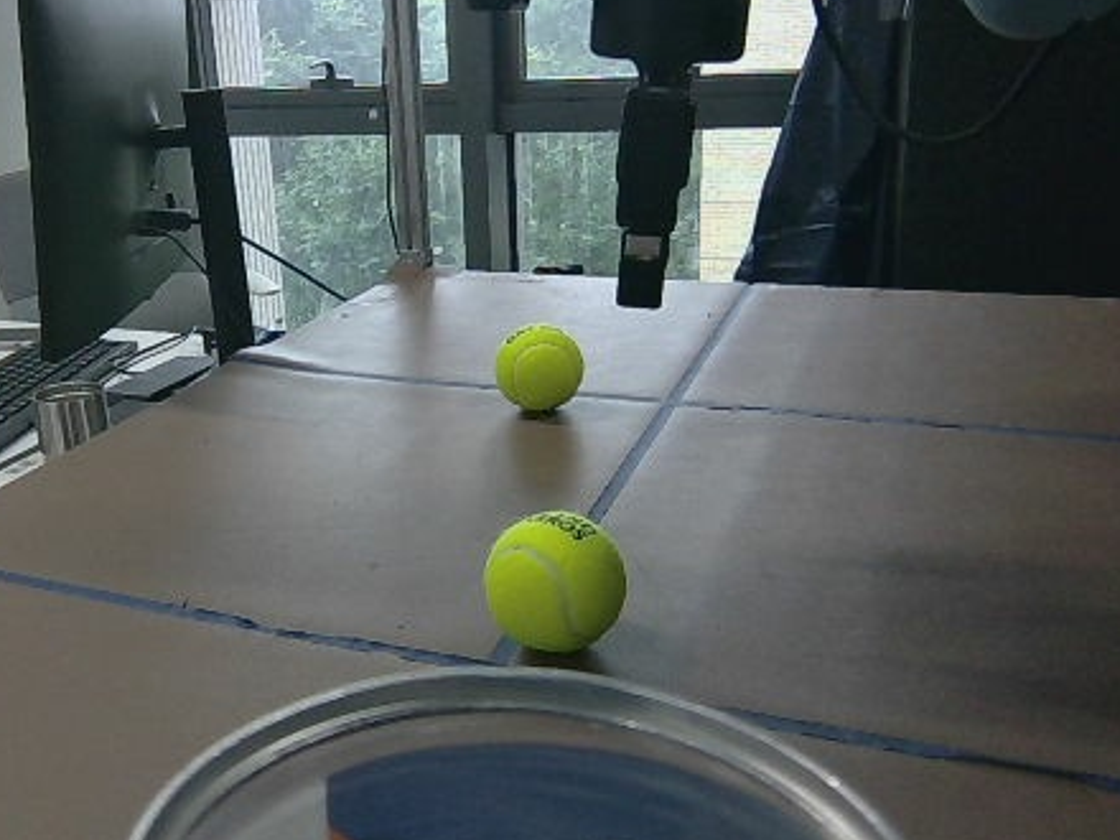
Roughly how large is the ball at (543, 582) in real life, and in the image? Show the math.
True size ≈ 6.5 cm
Endpoints: (484, 582), (624, 582)
Size in the image = 624 − 484 = 140 px
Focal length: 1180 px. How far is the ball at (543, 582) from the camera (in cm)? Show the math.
Distance from the camera = focal length × true size ÷ size in the image = 1180 × 6.5 ÷ 140 = 54.8 cm
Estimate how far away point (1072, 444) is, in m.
0.787
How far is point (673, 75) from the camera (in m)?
0.505
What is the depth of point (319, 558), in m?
0.687
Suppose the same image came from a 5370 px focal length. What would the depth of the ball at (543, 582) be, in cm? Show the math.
Distance from the camera = focal length × true size ÷ size in the image = 5370 × 6.5 ÷ 140 = 249.3 cm
